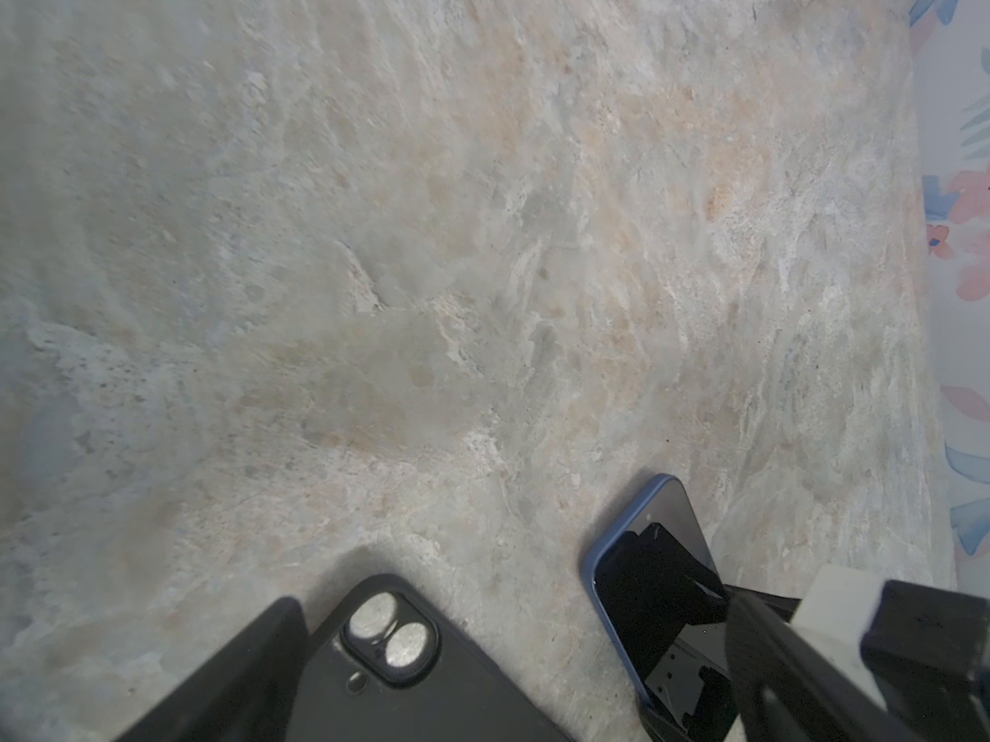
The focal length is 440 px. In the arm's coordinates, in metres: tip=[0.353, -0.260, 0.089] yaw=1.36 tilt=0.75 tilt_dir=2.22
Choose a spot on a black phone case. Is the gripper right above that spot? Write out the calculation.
Black phone case: pixel (463, 708)
Spot straight below the gripper: (399, 533)
Error right in the image ≈ 0.025 m
Error up in the image ≈ -0.065 m
Image right, in the arm's axes = (cos(yaw), sin(yaw)) = (cos(1.36), sin(1.36)) = (0.209, 0.978)
Image up, in the arm's axes = (-sin(yaw), cos(yaw)) = (-0.978, 0.209)
Move = error right × image right + error up × image up = 0.025 × (0.209, 0.978) + (-0.065) × (-0.978, 0.209) = (0.069, 0.011) m
New position = tip + move = (0.353, -0.260) + (0.069, 0.011) = (0.422, -0.249) m
Length of the move = √(0.069² + 0.011²) = 0.070 m
Lined up (within 0.02 m)? 0.070 ≥ 0.02, so no
